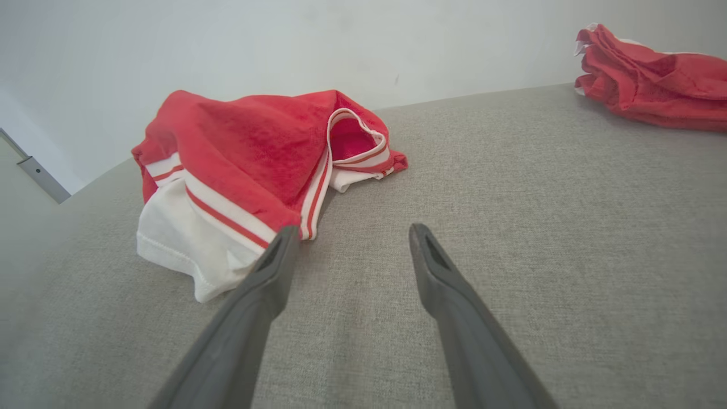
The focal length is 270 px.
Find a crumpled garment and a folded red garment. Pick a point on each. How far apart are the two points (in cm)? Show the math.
Crumpled garment: pixel (243, 141), depth: about 17.4 cm
Folded red garment: pixel (653, 73), depth: about 20.3 cm
Difference in the image plane: about 31.4 cm
Depth difference = 20.3 - 17.4 = 2.9 cm
Straight-line distance = sqrt(difference in the image plane^2 + depth difference^2) = sqrt(31.4^2 + 2.9^2) = 31.5 cm
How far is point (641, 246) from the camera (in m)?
0.145
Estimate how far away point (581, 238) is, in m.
0.156
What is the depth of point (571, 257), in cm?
15.0
